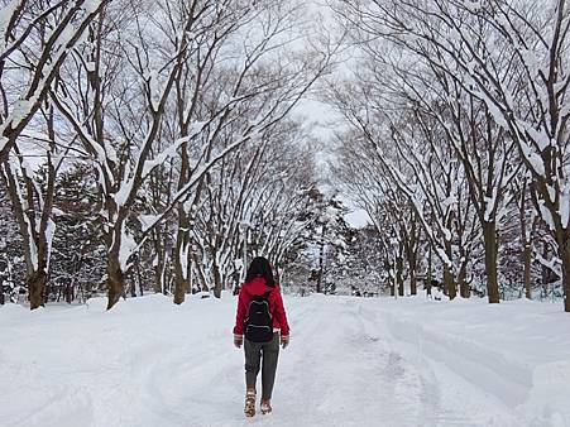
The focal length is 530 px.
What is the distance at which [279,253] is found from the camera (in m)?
36.7

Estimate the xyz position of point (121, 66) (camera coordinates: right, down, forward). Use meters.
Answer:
(-4.49, -4.05, 14.48)

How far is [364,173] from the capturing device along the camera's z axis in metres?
25.0

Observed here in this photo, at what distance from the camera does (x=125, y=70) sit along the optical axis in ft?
49.5

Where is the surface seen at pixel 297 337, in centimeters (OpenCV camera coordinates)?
(28, 278, 1179)

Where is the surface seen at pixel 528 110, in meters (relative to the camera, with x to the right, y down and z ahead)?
(6.94, -2.93, 15.13)

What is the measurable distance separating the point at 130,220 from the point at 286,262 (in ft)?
84.5

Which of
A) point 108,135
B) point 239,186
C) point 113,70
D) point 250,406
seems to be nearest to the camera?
point 250,406

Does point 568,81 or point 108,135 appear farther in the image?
point 108,135

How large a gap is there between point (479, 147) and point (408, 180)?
402 cm

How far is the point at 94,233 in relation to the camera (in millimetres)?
35892

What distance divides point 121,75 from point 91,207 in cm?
1257

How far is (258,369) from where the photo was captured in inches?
209

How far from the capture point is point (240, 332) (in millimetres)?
5412

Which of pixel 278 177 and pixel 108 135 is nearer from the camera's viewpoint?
pixel 108 135

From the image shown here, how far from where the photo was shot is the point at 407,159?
19.1m

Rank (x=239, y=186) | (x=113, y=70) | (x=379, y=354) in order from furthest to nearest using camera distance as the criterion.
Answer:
(x=239, y=186)
(x=113, y=70)
(x=379, y=354)

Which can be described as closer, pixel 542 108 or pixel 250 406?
pixel 250 406

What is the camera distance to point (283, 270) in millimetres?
52753

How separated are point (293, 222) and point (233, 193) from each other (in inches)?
585

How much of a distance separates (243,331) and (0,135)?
4663 mm

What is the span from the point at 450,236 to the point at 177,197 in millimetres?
11110

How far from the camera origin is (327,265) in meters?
55.6
